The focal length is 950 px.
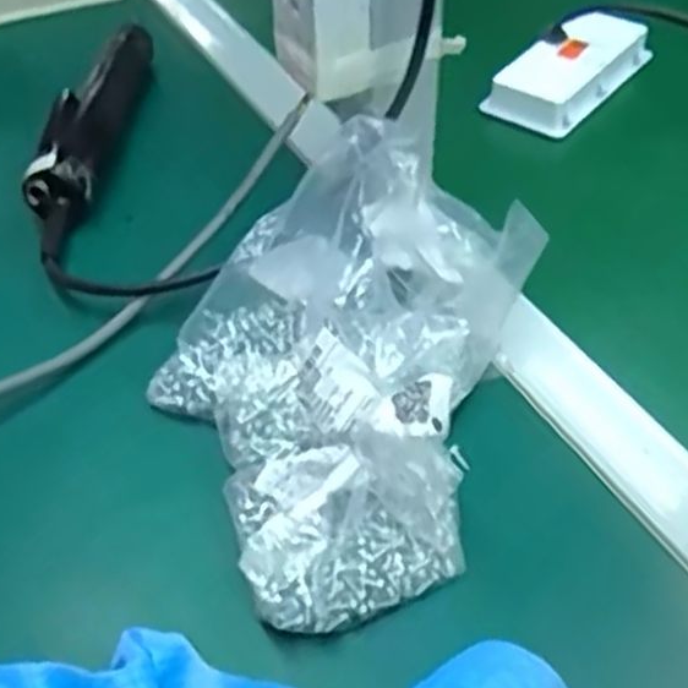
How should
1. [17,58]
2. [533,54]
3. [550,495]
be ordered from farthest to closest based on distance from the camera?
[550,495], [17,58], [533,54]

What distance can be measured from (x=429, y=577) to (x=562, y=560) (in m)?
0.513

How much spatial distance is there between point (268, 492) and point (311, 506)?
0.027 m

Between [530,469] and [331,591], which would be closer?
[331,591]

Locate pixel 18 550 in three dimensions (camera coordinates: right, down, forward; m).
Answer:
(-0.163, 0.103, 0.479)

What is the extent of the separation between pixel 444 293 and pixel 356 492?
112mm

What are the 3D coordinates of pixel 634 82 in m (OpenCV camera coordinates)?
(0.221, -0.199, 0.712)

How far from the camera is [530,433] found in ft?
2.813

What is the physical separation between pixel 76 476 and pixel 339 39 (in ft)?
0.837

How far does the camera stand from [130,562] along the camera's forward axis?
0.506 metres

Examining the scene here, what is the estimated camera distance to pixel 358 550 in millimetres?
380

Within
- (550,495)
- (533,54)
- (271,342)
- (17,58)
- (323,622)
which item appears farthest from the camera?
(550,495)

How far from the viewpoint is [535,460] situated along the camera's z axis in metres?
0.861

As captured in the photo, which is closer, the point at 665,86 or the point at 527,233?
the point at 527,233

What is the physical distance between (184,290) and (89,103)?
0.592ft

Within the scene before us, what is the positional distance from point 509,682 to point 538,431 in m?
0.628

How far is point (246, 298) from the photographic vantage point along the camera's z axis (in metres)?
0.473

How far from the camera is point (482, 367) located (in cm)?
45.7

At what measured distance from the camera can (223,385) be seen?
442 mm

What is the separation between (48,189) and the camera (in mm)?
538

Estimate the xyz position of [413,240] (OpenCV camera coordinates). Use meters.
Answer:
(0.036, -0.054, 0.486)

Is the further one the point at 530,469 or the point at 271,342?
the point at 530,469

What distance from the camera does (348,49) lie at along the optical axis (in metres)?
0.462
